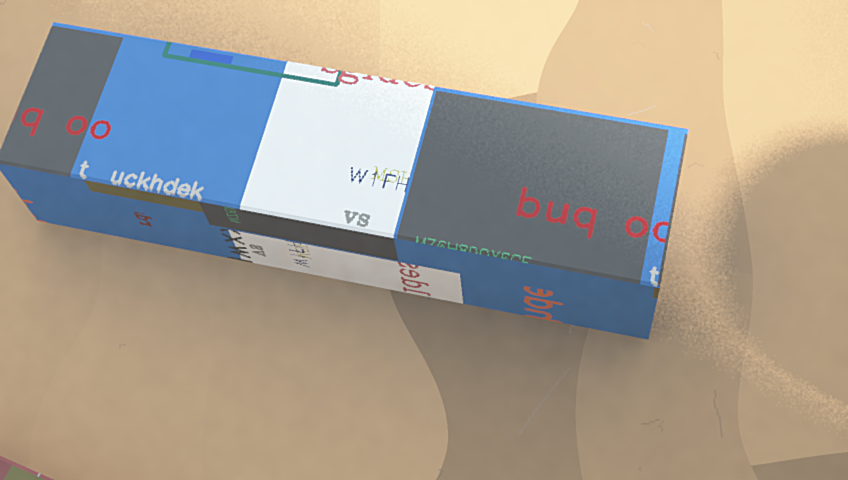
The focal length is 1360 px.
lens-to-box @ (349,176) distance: 35.6cm
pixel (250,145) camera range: 36.2cm
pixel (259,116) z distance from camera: 36.6cm
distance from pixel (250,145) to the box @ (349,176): 2.9cm
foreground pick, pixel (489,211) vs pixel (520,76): Pixel (489,211)
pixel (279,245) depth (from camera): 37.1cm
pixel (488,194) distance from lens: 35.1cm
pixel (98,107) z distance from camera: 37.0cm
